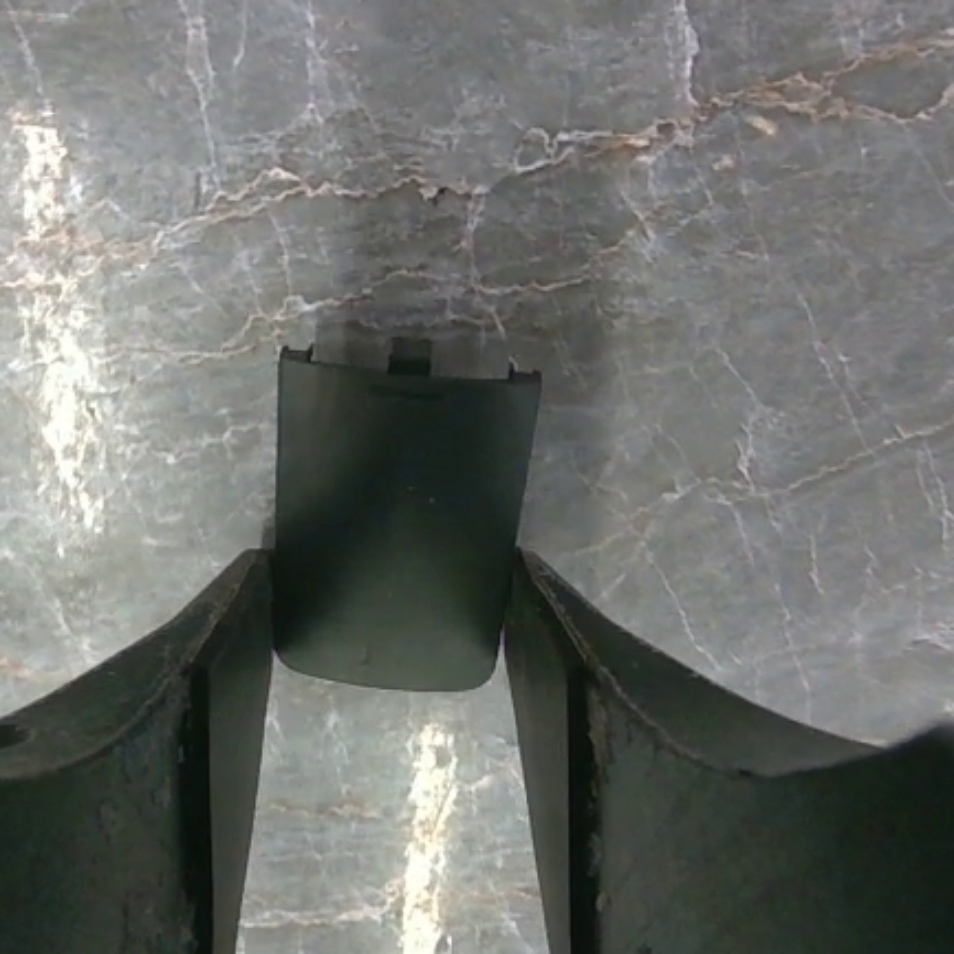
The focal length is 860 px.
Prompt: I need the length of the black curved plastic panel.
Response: 5.8cm, roughly.

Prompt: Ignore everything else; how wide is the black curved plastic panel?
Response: That'd be about 3.9cm.

